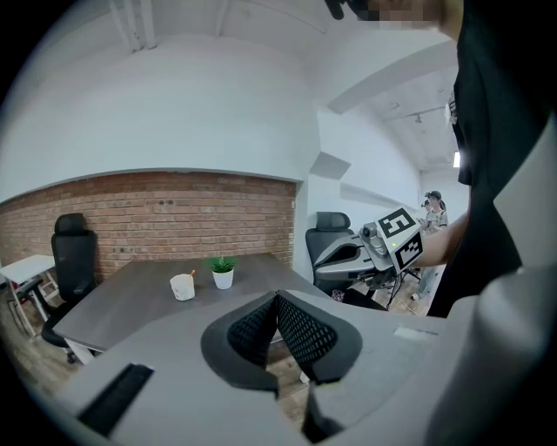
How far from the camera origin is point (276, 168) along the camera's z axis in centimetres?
99.1

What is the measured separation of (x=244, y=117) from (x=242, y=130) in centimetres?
12.2

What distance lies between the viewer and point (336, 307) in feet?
0.227

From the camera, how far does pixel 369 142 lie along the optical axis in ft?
4.947

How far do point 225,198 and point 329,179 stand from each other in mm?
933

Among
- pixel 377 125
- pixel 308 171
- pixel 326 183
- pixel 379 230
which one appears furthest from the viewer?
pixel 377 125

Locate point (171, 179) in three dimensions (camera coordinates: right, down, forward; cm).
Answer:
(-78.8, -31.5, 79.1)

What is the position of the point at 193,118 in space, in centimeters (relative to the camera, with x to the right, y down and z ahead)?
(-59.7, -72.9, 68.6)

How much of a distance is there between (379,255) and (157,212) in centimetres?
120.9

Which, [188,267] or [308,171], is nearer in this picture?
[188,267]

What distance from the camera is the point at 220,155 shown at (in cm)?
80.7

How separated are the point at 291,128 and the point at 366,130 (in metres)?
1.381

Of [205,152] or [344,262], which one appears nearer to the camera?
[344,262]

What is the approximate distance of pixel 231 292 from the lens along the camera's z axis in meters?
0.567

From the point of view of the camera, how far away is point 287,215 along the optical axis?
1.233 meters

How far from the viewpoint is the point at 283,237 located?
123.1 cm

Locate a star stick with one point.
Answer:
[191, 273]

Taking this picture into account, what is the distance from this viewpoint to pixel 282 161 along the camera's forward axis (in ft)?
3.311
